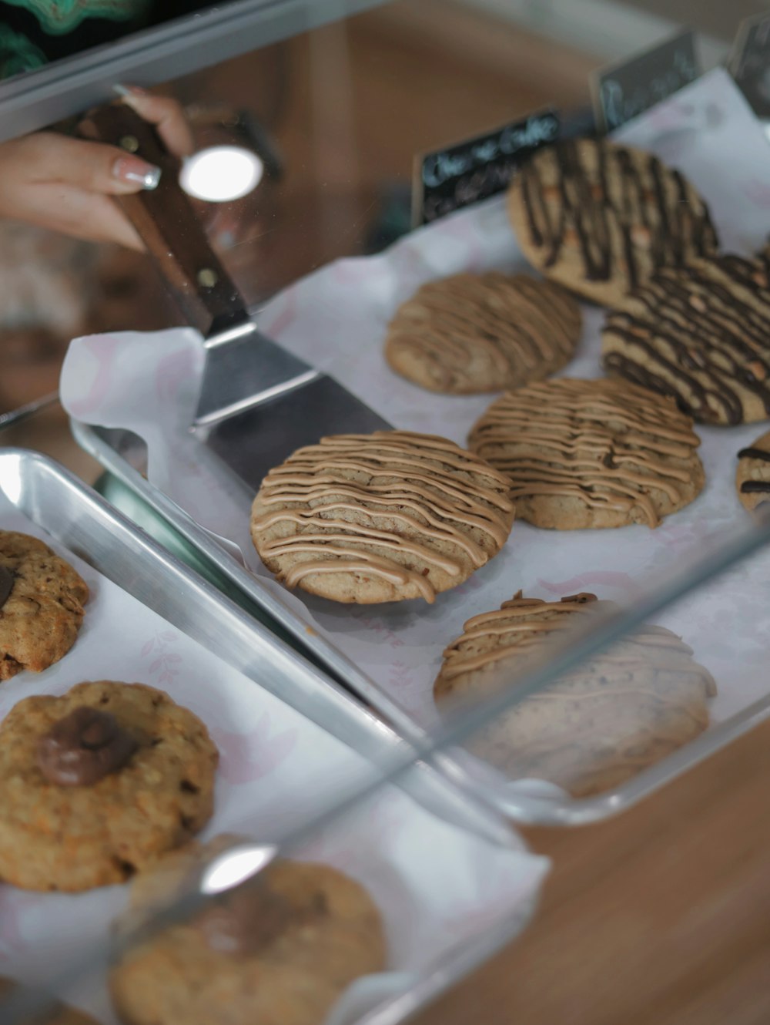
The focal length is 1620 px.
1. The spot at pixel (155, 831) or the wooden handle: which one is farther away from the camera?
For the spot at pixel (155, 831) versus the wooden handle, the deeper object is the wooden handle.
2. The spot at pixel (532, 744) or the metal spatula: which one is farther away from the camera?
For the spot at pixel (532, 744) versus the metal spatula, the deeper object is the metal spatula.
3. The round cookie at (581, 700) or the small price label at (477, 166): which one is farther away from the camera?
For the round cookie at (581, 700) versus the small price label at (477, 166), the deeper object is the small price label.
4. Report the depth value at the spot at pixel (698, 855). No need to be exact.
Along the camera's viewing axis, the spot at pixel (698, 855) is 478 mm out.
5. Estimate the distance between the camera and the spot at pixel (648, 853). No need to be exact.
The spot at pixel (648, 853) has a depth from the camera of 470 mm.
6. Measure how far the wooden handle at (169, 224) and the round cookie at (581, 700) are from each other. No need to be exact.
The distance separating the wooden handle at (169, 224) and the round cookie at (581, 700) is roughly 275 mm.
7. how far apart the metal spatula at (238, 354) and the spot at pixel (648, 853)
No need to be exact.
Measured in 3D, the distance from the metal spatula at (238, 354) to the spot at pixel (648, 853) is 298 mm.
